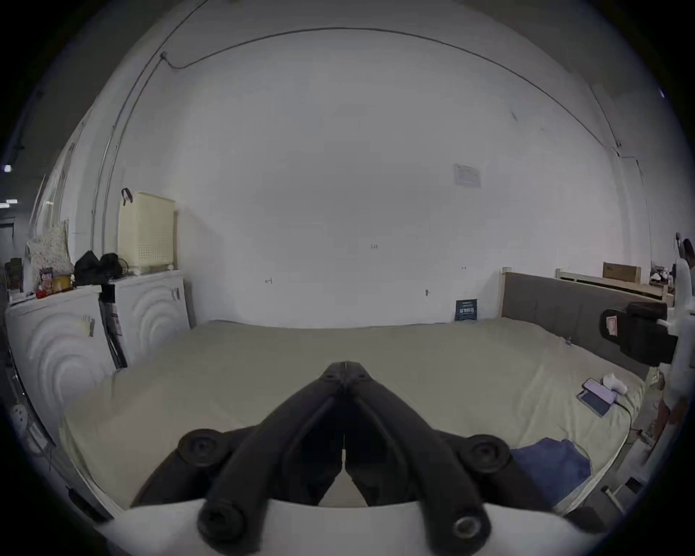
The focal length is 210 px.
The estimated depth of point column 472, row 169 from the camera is 43.9 in.
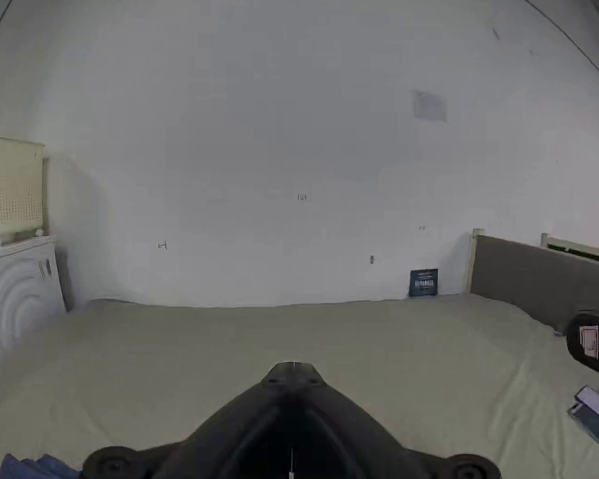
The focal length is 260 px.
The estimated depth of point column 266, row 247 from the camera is 43.9 in.
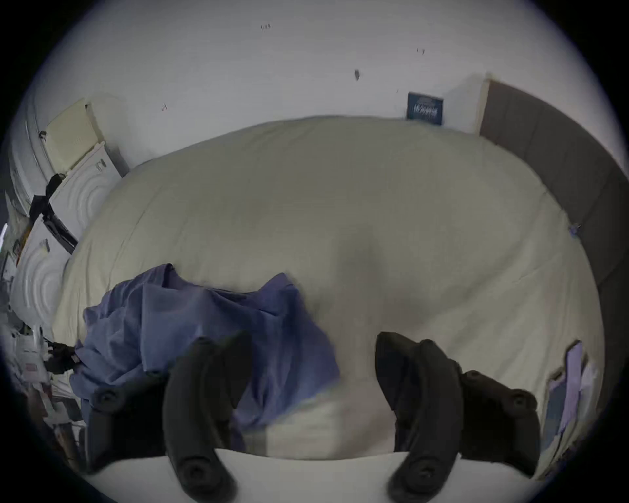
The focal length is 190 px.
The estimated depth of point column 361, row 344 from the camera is 5.9 in.
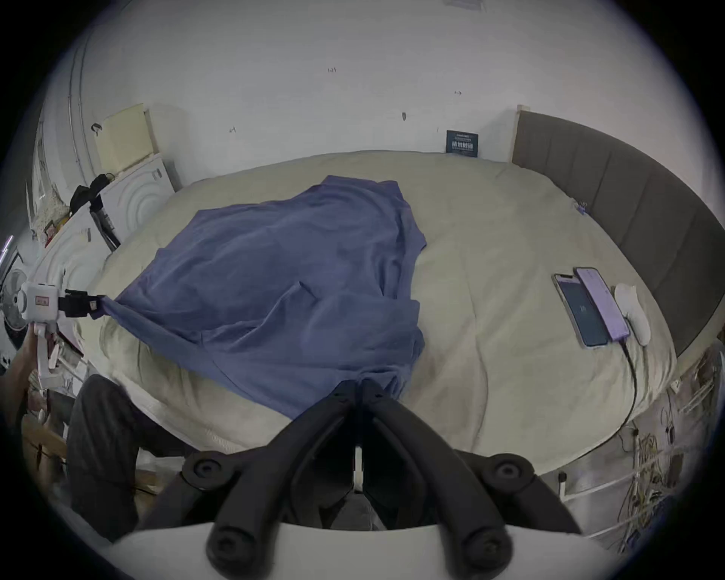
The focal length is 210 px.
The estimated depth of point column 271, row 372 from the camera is 7.4 in.
